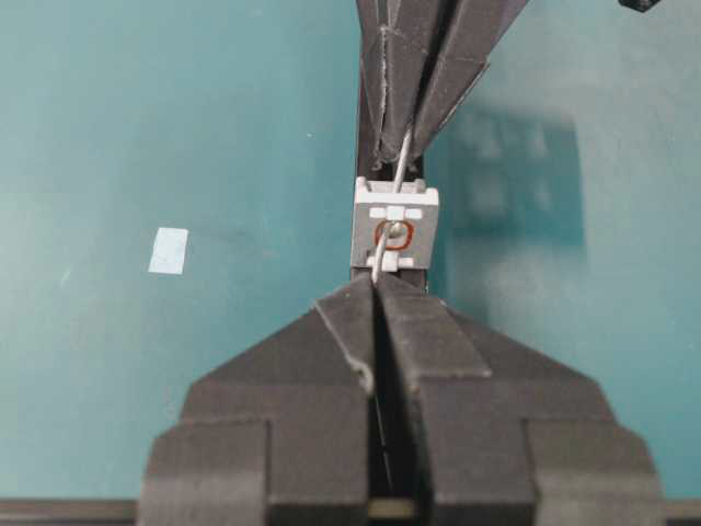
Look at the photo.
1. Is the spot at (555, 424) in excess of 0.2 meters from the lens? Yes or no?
no
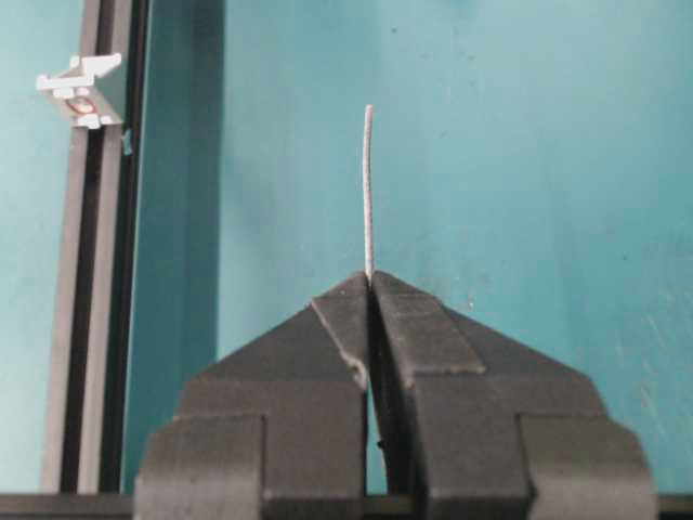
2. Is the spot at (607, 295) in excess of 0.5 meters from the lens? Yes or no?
no
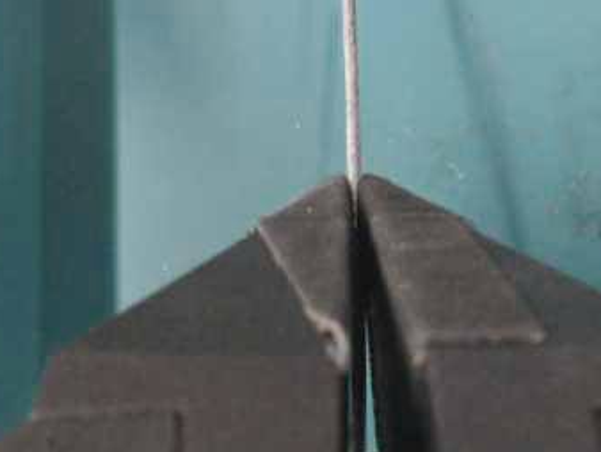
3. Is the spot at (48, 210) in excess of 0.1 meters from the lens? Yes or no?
yes
